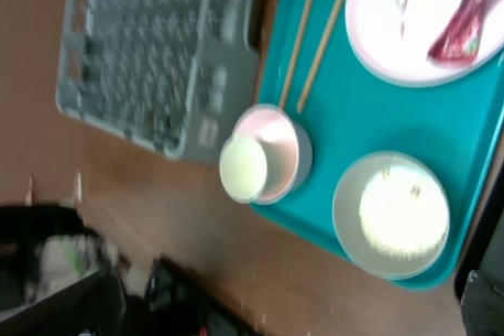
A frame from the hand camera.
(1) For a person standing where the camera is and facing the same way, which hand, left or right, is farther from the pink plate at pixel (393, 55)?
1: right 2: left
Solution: 2
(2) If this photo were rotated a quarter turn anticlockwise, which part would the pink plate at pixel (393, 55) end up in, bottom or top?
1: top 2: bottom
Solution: 1
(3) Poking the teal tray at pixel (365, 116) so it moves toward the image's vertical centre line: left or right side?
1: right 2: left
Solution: 1
